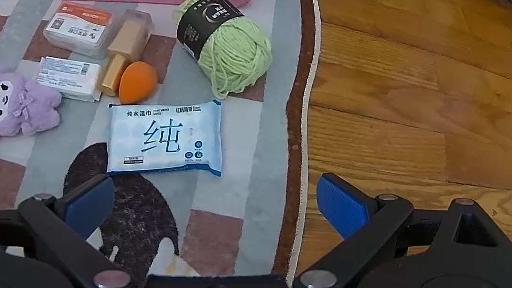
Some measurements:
Between the light green yarn ball at (236,56) and the orange ball at (139,79), the distance is 11 cm.
The true width of the orange ball at (139,79) is 4 cm.
The depth of the orange ball at (139,79) is 37 cm.
